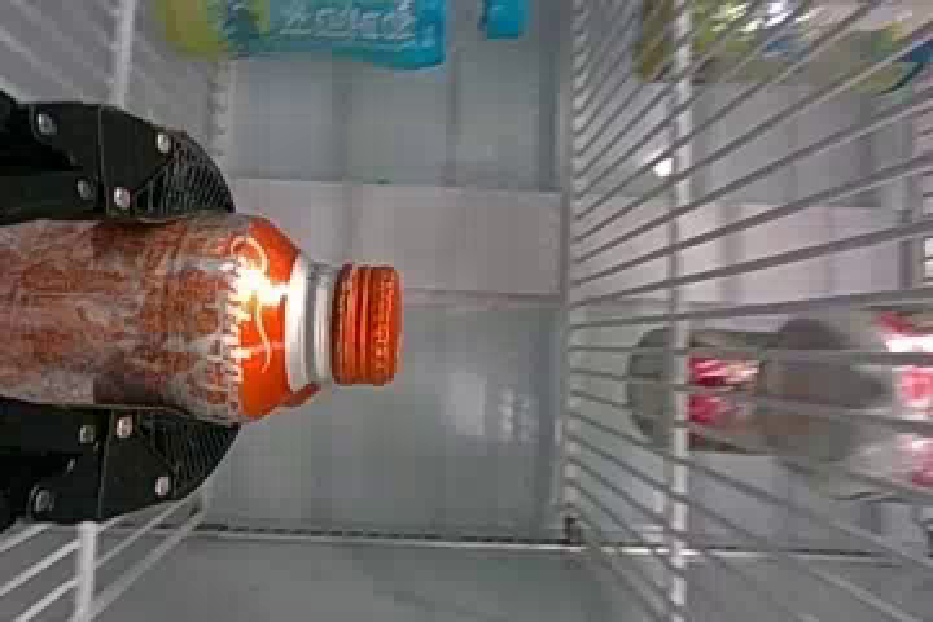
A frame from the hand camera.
Question: What would a ruler say the cap at x=369, y=286 is, lengthwise? No need to be exact. Don't use digits.
Answer: Four centimetres.

Question: Tell me the distance between the cap at x=369, y=286 and the orange bottle at x=180, y=314. No need to be exact. Don't use digits.
Answer: Five centimetres.

